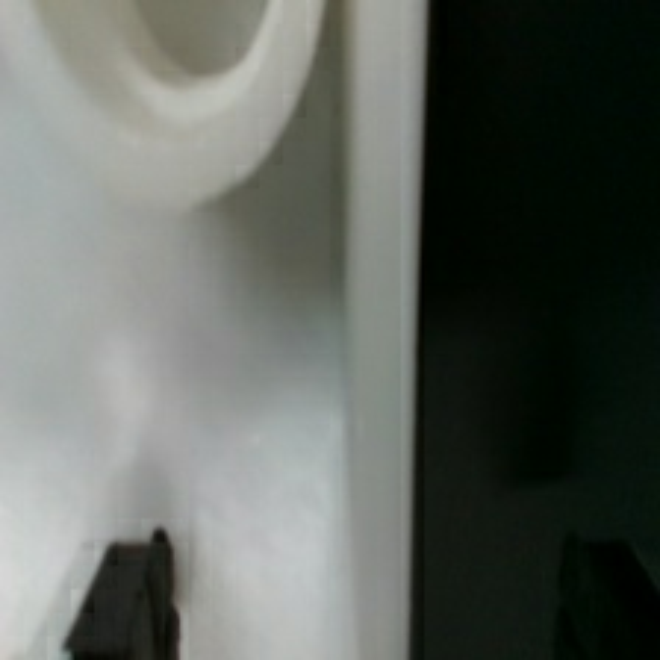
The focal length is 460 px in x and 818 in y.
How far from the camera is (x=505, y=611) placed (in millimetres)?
116

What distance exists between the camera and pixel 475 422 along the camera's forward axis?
4.13 inches

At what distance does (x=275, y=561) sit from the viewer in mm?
112

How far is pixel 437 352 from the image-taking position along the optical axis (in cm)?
10.1

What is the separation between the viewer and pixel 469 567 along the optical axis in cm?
11.3

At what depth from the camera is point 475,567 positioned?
0.11m
